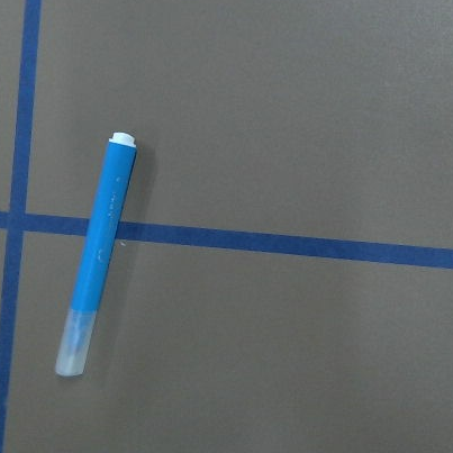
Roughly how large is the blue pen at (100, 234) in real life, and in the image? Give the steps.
Real size ≈ 13.5 cm
Edge pixels: (67, 376), (125, 133)
Size in pixels = √((125 - 67)² + (376 - 133)²) = 250 px
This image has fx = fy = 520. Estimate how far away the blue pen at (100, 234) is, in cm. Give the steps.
Distance = focal length · real size / size in pixels = 520 · 13.5 / 250 = 28.1 cm
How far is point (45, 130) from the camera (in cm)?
29.8
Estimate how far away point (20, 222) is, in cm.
29.8
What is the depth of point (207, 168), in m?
0.285
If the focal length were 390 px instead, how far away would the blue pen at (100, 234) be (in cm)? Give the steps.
Distance = focal length · real size / size in pixels = 390 · 13.5 / 250 = 21.1 cm
